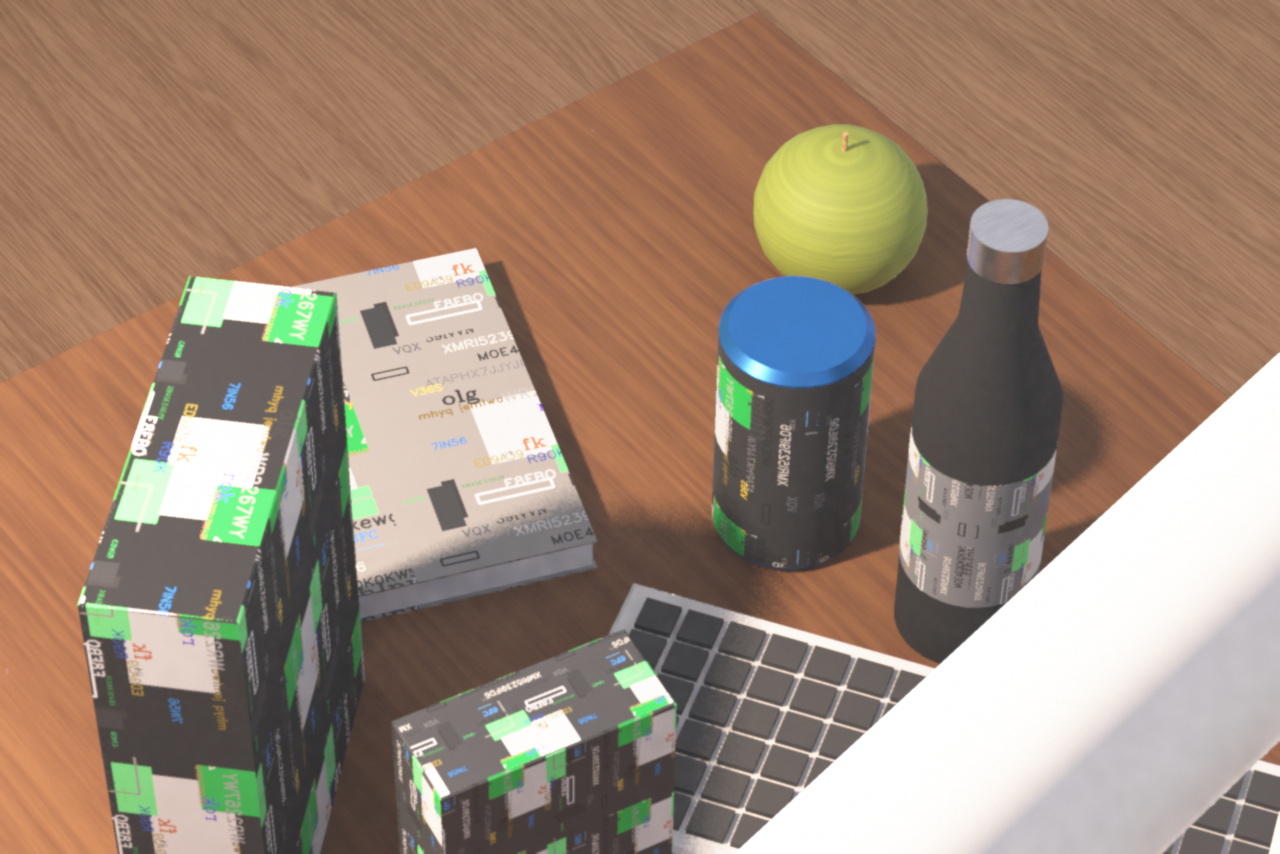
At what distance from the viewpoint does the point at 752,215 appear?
5.529 feet

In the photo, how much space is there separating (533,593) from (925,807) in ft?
2.315

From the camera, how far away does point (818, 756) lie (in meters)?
1.438

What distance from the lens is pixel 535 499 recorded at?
5.020 feet

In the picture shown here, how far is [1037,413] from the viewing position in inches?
54.71

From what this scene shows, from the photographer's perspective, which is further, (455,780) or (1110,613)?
(455,780)

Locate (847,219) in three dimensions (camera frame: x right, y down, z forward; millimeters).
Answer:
(95, -95, 1593)

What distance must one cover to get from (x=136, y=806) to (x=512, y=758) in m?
0.153

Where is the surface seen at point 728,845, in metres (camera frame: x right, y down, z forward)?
(0.036, 0.169, 1.406)

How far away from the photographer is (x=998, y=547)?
143.4 cm

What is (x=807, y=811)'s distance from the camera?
833mm

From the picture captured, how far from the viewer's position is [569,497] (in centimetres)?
153.1

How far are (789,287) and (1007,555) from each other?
0.147 m

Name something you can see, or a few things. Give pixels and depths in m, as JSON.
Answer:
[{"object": "box", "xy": [230, 584], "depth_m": 1.213}, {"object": "can", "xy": [791, 421], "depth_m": 1.455}]

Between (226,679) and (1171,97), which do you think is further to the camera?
(1171,97)

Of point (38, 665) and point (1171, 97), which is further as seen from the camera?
point (1171, 97)

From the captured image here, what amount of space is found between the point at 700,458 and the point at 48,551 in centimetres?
29.4

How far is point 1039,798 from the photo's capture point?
2.694 feet
